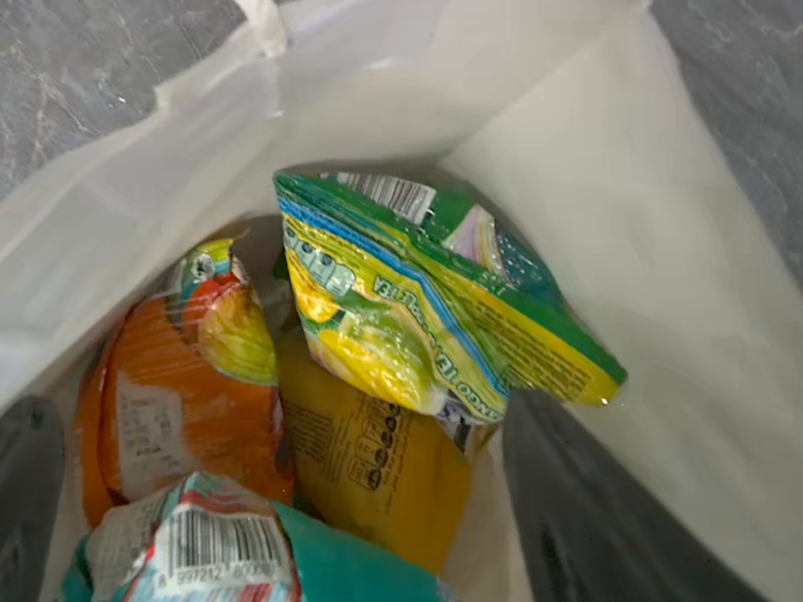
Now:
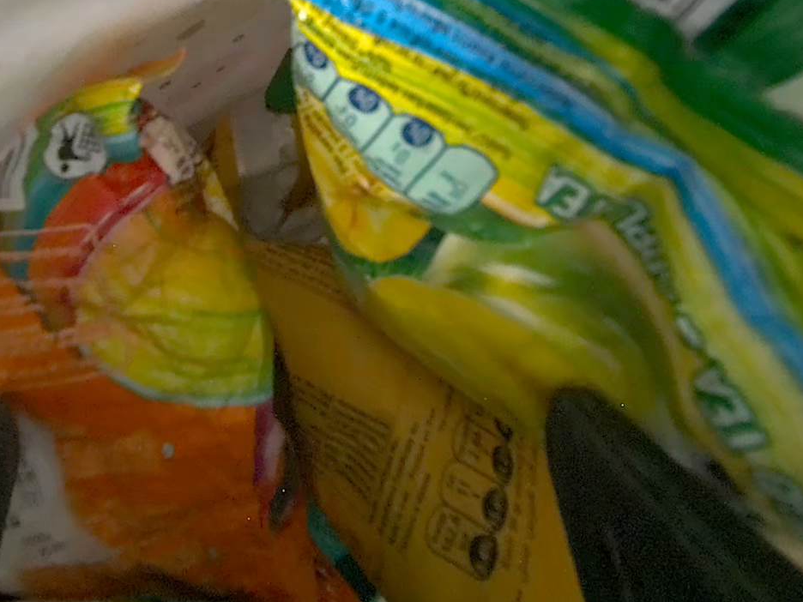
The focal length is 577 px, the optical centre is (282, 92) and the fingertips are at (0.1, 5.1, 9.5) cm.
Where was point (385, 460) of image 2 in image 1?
[329, 437]
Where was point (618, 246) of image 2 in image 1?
[405, 310]
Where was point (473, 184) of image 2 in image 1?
[348, 280]
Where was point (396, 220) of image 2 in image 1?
[325, 304]
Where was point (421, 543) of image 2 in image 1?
[345, 476]
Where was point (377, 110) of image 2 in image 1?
[312, 251]
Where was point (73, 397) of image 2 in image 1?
[193, 376]
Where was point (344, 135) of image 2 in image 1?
[302, 263]
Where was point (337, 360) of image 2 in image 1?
[307, 390]
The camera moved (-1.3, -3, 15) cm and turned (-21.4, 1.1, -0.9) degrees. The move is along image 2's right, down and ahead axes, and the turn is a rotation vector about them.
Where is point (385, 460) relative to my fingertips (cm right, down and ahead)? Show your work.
In image 1: (329, 437)
Lens distortion: small
With the camera's turn undone = (329, 437) rotated by (21.4, -1.1, 0.9) degrees = (309, 189)
Parallax in y = 189 - 460 = -271 px
Pixels from centre = 189 - 92 = 97 px
Depth = (focal length · move down - pixels from centre · move ahead) / parallax = (577 · (-3) - 97 · 15) / (-271) = (-1731 - 1455) / (-271) = -3186 / (-271) = 11.8 cm
Right of the camera ≈ 2.1 cm
Down from the camera ≈ 7.0 cm
Offset = (right, down, depth) - fingertips = (2.1, 7.0, 11.8) - (0.1, 5.1, 9.5) = (2.0, 1.9, 2.3) cm
Between the fingers? no
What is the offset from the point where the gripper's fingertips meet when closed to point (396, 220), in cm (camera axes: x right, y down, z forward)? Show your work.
In image 1: (325, 304)
Lens distortion: small, but non-square pixels can throw off triangulation
Depth by eye ≈ 9.0 cm
Right of the camera = (x - centre x) · depth / focal length = (396 - 282) · 9.0 / 577 = 1.8 cm
Down from the camera = (y - centre y) · depth / focal length = (220 - 92) · 9.0 / 577 = 2.0 cm
Offset = (right, down, depth) - fingertips = (1.8, 2.0, 9.0) - (0.1, 5.1, 9.5) = (1.7, -3.1, -0.5) cm
Between the fingers? no
